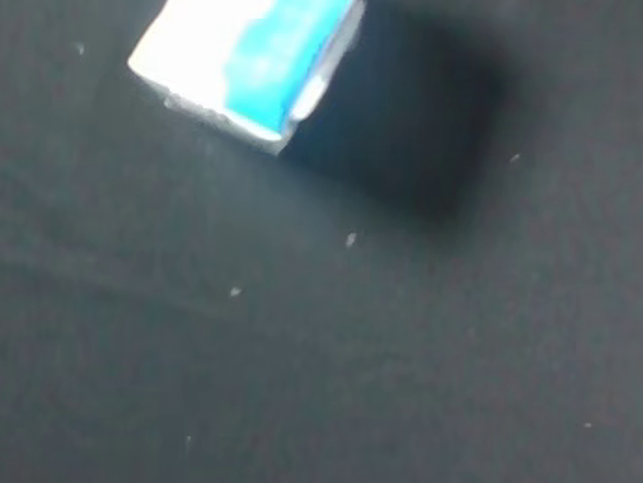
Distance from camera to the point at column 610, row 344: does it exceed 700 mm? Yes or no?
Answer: no
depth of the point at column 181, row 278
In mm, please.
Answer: About 363 mm from the camera.
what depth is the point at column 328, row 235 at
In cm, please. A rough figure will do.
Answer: Roughly 37 cm from the viewpoint.
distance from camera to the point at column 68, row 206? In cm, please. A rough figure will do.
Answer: The depth is 36 cm.
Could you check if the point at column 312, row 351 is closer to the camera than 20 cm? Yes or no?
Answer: no
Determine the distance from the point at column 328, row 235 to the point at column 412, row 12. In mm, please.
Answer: About 77 mm.
